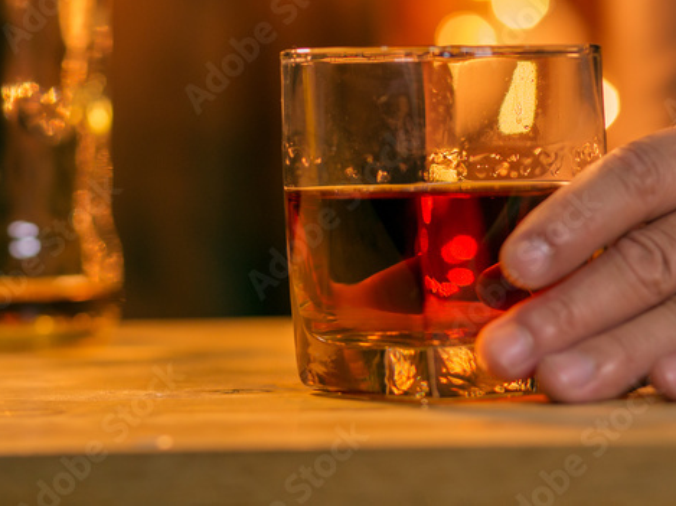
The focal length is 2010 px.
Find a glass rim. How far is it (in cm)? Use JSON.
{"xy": [434, 51], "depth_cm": 50.9}
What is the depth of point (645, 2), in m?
0.990
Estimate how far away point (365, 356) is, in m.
0.512
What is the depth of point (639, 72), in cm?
98.0
